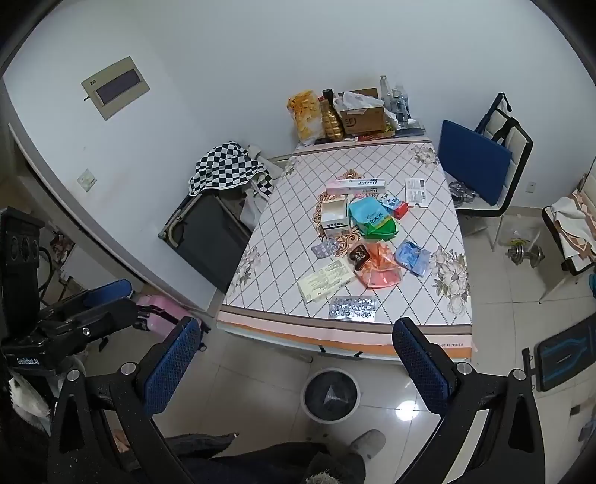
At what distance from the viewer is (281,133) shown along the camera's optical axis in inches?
50.66

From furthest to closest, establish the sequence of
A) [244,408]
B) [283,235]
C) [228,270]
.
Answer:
[228,270] > [244,408] > [283,235]

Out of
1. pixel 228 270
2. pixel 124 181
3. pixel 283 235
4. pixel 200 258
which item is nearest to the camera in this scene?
pixel 283 235

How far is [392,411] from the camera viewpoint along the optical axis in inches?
33.19

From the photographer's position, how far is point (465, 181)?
37.23 inches

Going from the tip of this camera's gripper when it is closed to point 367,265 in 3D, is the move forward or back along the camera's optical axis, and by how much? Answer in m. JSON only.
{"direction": "forward", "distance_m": 0.400}

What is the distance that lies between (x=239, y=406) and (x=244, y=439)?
22.2 cm

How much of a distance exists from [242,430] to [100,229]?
1338 millimetres

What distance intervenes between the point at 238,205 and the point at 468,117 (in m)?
1.532

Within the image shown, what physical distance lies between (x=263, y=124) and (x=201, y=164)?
0.467m

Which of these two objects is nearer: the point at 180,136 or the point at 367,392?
the point at 367,392

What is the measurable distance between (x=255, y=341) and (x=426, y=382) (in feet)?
1.894

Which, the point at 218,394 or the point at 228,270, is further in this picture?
the point at 228,270

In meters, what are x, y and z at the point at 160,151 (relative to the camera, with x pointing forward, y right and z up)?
(1.075, -0.792, 0.592)

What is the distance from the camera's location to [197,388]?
124.1cm

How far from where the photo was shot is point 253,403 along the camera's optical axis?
109.3cm

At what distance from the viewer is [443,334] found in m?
0.396

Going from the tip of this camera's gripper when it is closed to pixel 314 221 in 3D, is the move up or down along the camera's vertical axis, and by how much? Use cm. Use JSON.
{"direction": "up", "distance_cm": 13.6}

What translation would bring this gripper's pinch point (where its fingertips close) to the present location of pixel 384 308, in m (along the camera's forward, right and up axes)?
(0.358, 0.201, -0.092)

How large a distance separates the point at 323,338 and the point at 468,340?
1.106 ft

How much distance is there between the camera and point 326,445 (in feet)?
2.736

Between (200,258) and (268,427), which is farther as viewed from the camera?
(200,258)

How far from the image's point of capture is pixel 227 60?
88.4 centimetres

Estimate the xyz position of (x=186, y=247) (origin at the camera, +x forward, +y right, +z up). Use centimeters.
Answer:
(123.8, -64.4, 3.2)

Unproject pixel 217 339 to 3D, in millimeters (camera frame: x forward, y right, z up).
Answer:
(1439, -542, -603)

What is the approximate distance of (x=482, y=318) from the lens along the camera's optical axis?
2.972 feet

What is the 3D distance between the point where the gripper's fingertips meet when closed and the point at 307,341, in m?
0.419
